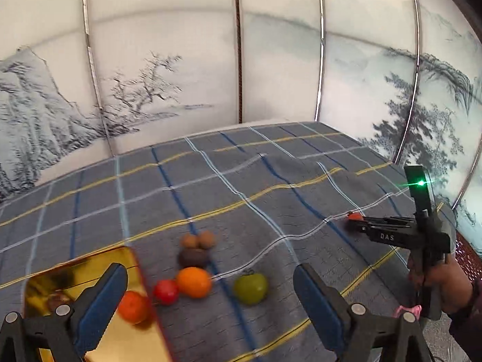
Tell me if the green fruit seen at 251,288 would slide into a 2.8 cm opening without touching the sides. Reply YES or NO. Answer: NO
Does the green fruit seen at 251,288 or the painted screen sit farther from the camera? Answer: painted screen
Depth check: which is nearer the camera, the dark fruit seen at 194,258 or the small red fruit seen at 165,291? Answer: small red fruit
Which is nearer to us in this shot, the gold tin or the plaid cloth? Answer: gold tin
